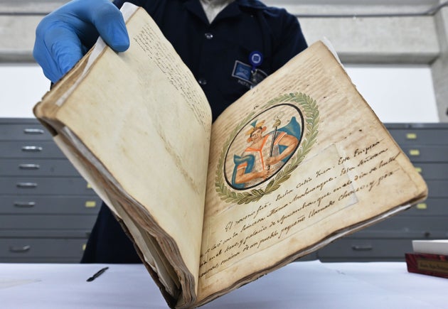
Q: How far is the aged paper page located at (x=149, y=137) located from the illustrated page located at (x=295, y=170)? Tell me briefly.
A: It's about 14.7 centimetres.
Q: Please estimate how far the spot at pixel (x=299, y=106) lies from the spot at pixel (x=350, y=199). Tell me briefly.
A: I'd say 14.5 centimetres.
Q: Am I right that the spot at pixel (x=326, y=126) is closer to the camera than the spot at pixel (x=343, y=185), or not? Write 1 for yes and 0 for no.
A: 0
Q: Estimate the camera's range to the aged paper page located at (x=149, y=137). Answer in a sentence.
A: The aged paper page located at (x=149, y=137) sits about 34.5 centimetres away.
